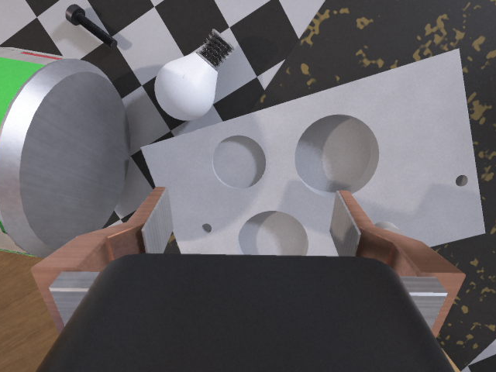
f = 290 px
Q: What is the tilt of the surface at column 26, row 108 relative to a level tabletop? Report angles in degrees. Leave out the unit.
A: 54
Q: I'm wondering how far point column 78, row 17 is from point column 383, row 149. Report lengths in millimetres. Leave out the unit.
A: 170
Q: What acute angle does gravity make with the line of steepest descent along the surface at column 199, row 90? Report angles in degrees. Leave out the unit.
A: 48
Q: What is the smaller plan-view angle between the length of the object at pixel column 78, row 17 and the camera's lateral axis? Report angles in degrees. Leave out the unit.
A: 37
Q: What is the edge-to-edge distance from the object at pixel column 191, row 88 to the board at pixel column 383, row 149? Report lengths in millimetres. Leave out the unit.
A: 5
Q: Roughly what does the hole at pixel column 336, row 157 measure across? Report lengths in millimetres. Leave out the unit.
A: 43
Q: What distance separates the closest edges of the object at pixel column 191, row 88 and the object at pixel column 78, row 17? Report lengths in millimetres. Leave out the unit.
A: 32
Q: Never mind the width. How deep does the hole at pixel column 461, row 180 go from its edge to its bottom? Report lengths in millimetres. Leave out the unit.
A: 5
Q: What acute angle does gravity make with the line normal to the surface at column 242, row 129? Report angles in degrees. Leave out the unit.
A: 0
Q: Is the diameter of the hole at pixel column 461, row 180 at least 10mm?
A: no
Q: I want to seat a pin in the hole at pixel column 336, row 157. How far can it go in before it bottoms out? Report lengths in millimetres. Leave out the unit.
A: 13
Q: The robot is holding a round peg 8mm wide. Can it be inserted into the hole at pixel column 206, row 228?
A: no
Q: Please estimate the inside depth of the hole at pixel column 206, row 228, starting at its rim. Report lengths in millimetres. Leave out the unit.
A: 3
